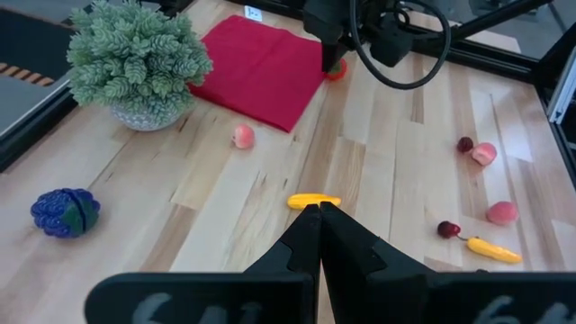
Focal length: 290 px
Question: Tell me how much farther the gripper must advance to line up with the pink toy fruit at 502,211.
Answer: approximately 22.9 centimeters

Question: Tell me how much farther the gripper must advance to line up with the small dark berry at 464,145.
Answer: approximately 32.7 centimeters

Question: how far left or right do the fingers have to go to be in line with the pink toy fruit at 502,211
Answer: right by 25.8 centimeters

Question: Is the tool tip left of the small dark berry at 464,145?
Answer: yes

